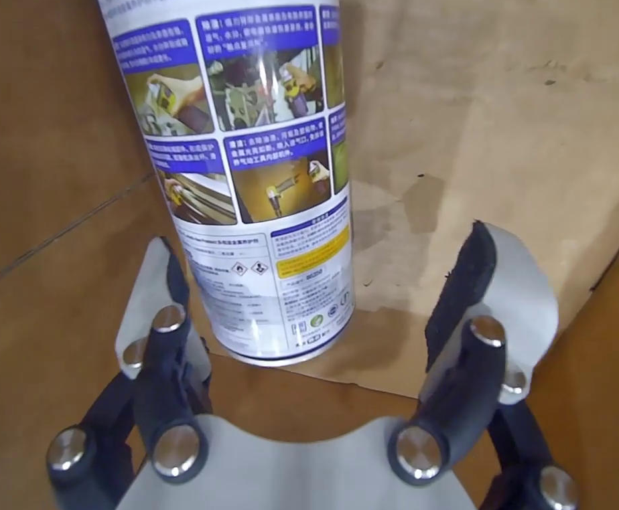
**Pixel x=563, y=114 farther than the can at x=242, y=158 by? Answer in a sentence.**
Pixel x=563, y=114 is 35 mm farther back.

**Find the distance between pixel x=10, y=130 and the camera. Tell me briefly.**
71 mm.

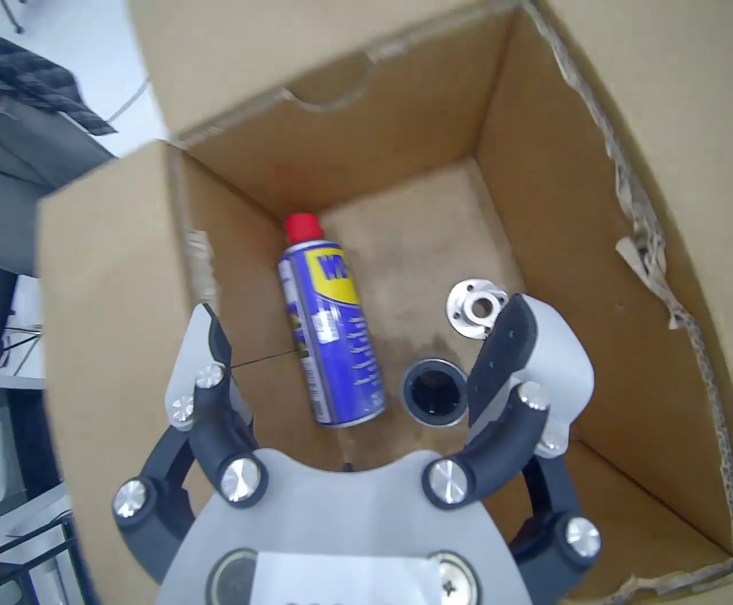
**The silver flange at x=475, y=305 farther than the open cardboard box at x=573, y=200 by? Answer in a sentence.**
The silver flange at x=475, y=305 is 108 mm farther back.

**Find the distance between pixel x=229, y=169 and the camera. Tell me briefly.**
206 mm.

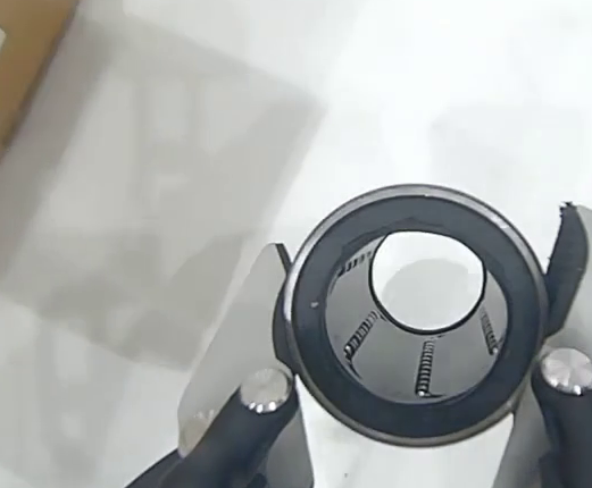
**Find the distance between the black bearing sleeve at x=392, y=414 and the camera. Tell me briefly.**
105 mm.

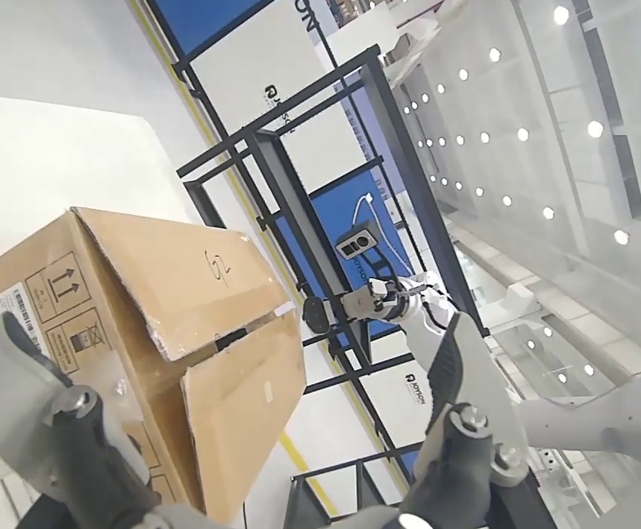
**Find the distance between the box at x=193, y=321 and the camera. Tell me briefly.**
253 mm.

